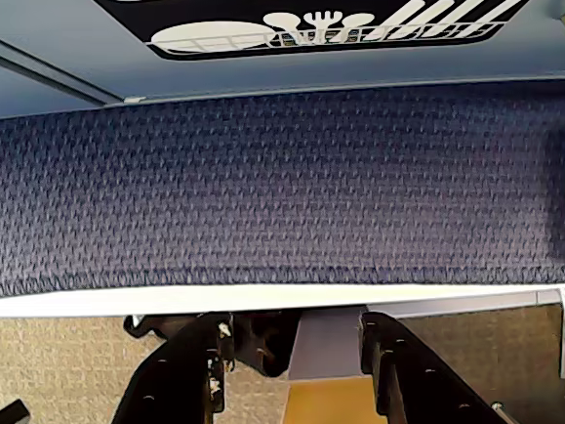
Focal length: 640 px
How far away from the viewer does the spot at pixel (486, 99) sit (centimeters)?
roughly 29.9 centimeters
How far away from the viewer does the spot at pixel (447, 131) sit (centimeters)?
roughly 30.2 centimeters
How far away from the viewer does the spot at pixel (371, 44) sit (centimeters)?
roughly 23.8 centimeters
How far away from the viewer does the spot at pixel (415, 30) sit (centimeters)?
roughly 22.5 centimeters
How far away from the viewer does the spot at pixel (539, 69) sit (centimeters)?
roughly 28.0 centimeters
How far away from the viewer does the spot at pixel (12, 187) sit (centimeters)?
roughly 31.8 centimeters
